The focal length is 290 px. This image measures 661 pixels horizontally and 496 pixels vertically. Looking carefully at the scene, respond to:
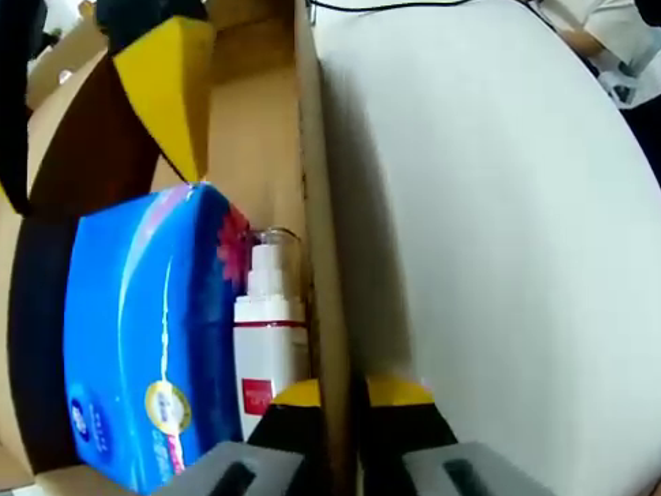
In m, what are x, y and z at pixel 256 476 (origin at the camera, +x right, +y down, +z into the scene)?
(-0.016, 0.049, 0.046)

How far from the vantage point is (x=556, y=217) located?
0.135m

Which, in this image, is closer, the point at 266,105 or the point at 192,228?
the point at 192,228

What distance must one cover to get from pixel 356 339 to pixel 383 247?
4.8 centimetres

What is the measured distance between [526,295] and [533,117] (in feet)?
0.448

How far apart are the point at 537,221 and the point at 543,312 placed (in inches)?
2.10

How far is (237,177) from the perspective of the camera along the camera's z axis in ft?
0.564

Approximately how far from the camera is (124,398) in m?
0.077

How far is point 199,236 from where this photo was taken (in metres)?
0.104

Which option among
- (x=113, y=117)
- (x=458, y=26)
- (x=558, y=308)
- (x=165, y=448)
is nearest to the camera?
(x=165, y=448)

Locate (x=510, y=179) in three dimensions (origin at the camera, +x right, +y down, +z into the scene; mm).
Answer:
(109, -42, 147)

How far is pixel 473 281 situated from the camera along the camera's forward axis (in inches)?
5.21

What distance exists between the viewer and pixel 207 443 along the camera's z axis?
7.9 centimetres

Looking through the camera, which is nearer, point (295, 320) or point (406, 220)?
point (295, 320)

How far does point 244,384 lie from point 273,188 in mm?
109

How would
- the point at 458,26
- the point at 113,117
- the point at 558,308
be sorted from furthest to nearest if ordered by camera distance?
the point at 458,26 > the point at 113,117 > the point at 558,308

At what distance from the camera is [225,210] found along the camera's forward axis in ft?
0.394

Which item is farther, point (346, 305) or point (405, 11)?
point (405, 11)

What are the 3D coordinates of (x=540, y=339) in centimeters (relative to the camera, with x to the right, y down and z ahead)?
(11.0, 4.9, 11.6)

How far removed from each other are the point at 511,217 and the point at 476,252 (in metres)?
0.033

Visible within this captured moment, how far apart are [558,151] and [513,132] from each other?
0.039 meters

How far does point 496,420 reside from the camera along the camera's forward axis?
0.352 ft

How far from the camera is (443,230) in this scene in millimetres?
143
